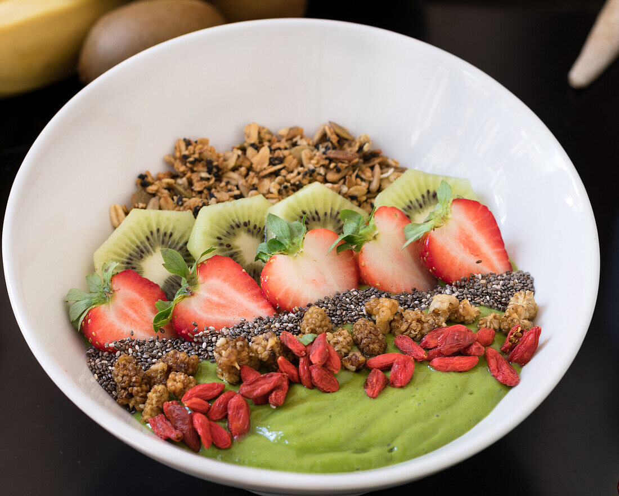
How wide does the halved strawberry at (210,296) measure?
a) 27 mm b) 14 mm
a) 27 mm
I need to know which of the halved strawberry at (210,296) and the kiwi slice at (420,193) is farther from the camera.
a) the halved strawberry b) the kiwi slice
b) the kiwi slice
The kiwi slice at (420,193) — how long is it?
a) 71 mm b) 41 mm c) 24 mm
b) 41 mm
